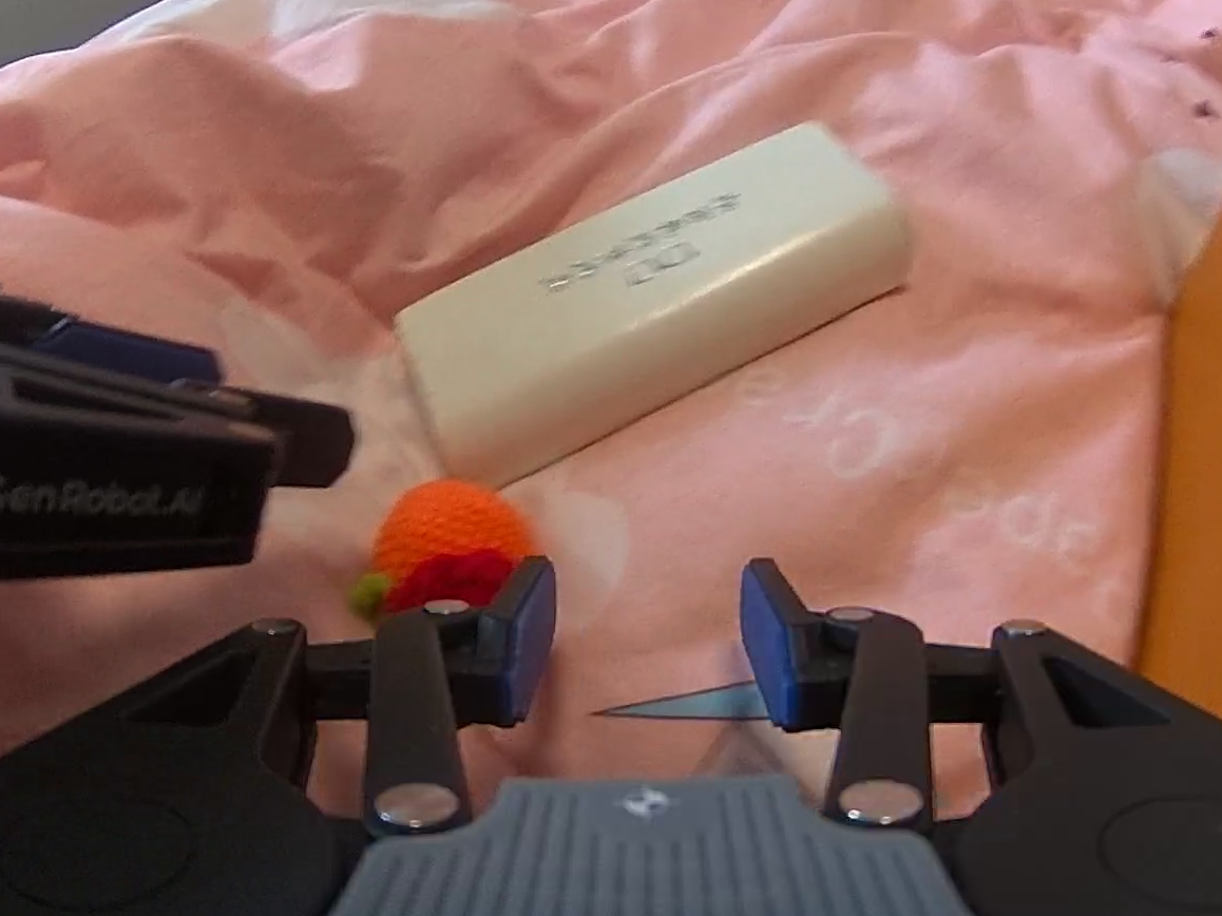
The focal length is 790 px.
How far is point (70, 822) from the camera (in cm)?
4.2
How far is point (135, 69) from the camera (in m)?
0.215
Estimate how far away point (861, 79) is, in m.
0.286
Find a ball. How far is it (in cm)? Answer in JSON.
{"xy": [454, 528], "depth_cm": 18.4}
